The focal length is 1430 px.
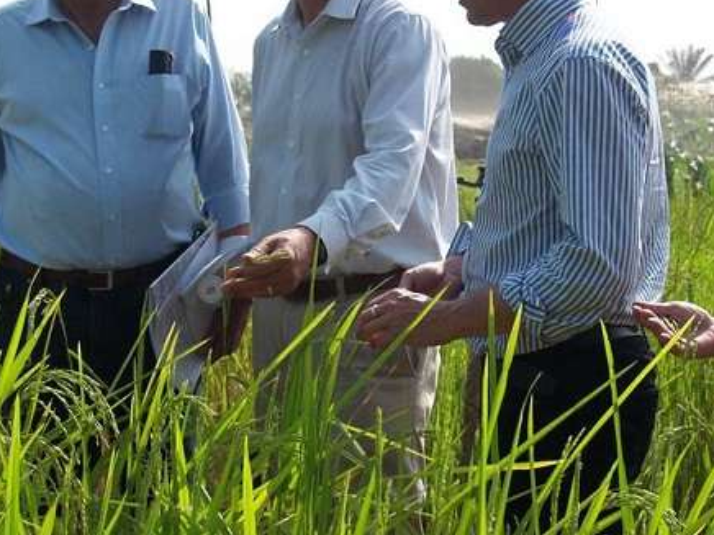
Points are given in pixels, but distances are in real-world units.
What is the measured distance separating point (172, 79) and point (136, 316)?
48 centimetres

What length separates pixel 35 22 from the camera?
2.91 meters

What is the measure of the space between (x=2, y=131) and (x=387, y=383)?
102 centimetres

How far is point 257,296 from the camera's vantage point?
2419mm

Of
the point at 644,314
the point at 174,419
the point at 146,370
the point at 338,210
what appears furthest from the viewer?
the point at 146,370

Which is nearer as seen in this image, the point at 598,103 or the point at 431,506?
the point at 431,506

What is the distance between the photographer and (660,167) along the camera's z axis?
2.04 m

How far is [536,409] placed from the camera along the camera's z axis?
78.5 inches

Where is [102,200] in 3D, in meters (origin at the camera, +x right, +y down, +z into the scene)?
(-0.50, -0.13, 2.86)

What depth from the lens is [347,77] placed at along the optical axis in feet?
8.52

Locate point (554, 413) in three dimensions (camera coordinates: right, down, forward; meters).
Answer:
(0.28, 0.21, 2.00)

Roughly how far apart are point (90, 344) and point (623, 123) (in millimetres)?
1373

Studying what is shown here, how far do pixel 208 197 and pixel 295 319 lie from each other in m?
0.50

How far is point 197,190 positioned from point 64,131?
30 cm

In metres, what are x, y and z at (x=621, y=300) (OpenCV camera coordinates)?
(0.36, 0.04, 1.91)

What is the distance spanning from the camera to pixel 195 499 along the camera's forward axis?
1432 mm

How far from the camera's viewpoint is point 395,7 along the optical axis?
102 inches

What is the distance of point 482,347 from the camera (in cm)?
207

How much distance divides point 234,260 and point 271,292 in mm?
426

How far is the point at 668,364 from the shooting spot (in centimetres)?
295

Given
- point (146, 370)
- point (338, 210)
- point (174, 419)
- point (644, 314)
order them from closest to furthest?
point (174, 419)
point (644, 314)
point (338, 210)
point (146, 370)

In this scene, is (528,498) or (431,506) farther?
(528,498)

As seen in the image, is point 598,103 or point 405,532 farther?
point 598,103
